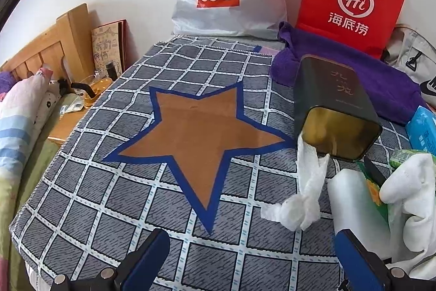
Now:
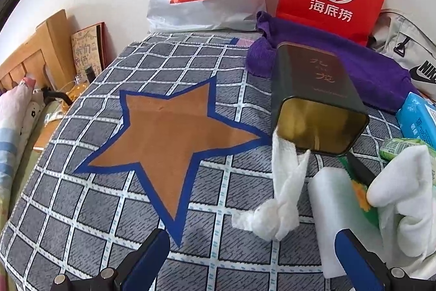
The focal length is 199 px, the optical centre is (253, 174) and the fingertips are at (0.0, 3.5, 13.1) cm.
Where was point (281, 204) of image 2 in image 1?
[306, 199]
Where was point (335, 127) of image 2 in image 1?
[351, 135]
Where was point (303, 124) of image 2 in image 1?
[324, 130]
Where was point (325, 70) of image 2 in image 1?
[344, 83]
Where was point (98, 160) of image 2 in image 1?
[129, 150]
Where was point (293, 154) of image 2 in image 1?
[315, 157]
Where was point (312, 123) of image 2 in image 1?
[331, 130]
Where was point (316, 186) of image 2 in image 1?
[335, 186]
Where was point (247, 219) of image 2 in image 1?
[274, 211]
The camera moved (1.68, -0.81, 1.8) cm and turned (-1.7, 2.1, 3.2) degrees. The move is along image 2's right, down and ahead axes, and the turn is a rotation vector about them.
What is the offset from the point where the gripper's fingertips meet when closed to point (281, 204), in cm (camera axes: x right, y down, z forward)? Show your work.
In image 1: (306, 199)
Lens distortion: too large to triangulate
Depth by eye ≈ 13.6 cm
Right of the camera = (x − centre x) × depth ÷ focal length = (281 − 253) × 13.6 ÷ 199 = 1.9 cm
Down from the camera = (y − centre y) × depth ÷ focal length = (204 − 174) × 13.6 ÷ 199 = 2.1 cm
Offset = (right, down, depth) − fingertips = (1.9, 2.1, 13.6) − (0.0, 3.5, 13.1) = (1.9, -1.4, 0.5) cm
Between the fingers? maybe
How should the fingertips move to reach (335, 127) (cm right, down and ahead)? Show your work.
In image 1: (351, 135)
Lens distortion: too large to triangulate
Depth by eye ≈ 15.8 cm
Right of the camera ≈ 7.2 cm
Down from the camera ≈ -4.0 cm
Offset = (right, down, depth) − fingertips = (7.2, -4.0, 15.8) − (0.0, 3.5, 13.1) = (7.2, -7.5, 2.7) cm
Between the fingers? no
